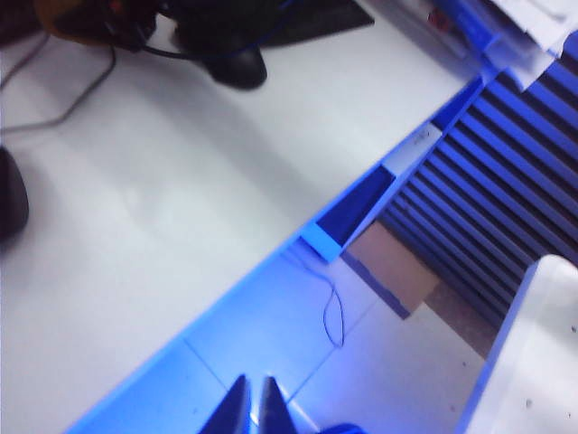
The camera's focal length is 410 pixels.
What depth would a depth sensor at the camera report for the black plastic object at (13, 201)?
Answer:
30.3 cm
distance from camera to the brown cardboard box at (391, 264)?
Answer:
128.6 cm
